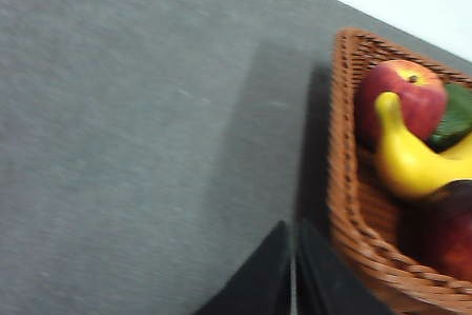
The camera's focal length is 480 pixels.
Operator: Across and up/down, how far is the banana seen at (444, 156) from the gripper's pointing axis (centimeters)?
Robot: 11.0 right and 7.7 down
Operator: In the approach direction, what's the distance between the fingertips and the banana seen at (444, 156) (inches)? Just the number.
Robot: 8.5
